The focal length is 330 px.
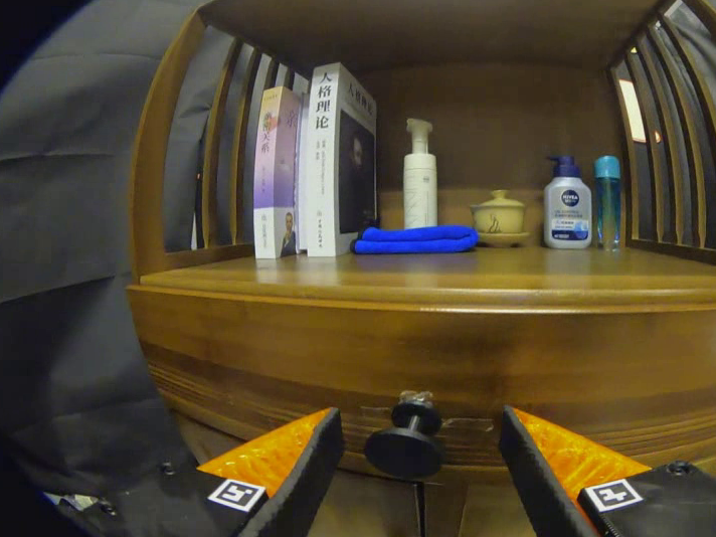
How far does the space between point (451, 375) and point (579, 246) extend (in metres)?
0.307

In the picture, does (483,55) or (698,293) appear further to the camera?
(483,55)

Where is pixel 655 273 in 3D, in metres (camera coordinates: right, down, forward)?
(0.214, 0.000, 0.169)

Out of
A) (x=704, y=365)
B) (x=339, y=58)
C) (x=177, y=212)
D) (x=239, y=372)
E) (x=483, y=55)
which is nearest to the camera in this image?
(x=704, y=365)

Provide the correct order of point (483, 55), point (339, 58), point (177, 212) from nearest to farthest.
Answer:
point (483, 55)
point (339, 58)
point (177, 212)

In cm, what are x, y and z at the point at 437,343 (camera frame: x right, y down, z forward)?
(4.0, 4.4, 16.2)

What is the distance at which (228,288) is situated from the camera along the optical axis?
221 millimetres

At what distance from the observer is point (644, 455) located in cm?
11.5

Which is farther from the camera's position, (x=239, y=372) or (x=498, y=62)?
(x=498, y=62)

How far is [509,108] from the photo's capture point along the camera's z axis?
0.425 m

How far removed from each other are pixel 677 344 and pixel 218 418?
0.339 metres

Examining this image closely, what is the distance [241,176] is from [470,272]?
325 mm

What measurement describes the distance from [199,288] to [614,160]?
475 mm

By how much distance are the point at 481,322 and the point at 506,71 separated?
51.5 cm

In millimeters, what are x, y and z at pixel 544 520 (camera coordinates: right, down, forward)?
(49, 87, 57)

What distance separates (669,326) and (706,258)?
186mm

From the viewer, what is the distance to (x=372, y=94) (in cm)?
50.4

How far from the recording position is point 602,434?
0.132 metres

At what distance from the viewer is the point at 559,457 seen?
0.081 metres

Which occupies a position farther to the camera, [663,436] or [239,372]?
[239,372]

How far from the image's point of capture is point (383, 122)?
0.503m

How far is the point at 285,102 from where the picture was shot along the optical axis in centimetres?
35.1

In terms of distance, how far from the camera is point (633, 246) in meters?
0.353
